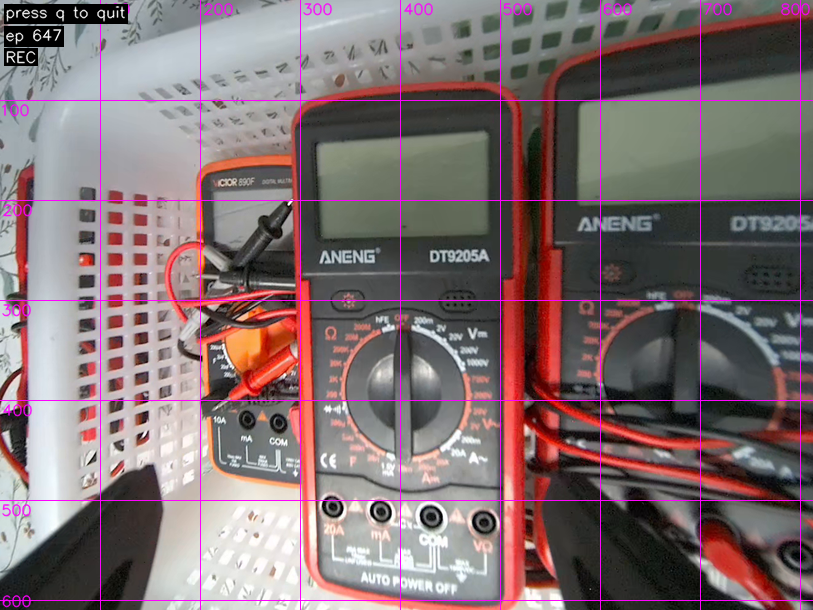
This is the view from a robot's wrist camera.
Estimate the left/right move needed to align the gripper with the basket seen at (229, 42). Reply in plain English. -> Something like 5.3 cm to the left.
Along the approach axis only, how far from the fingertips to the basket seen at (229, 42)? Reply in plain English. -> Still 12.7 cm.
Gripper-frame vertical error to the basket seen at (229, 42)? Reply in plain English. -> Jog 8.6 cm up.
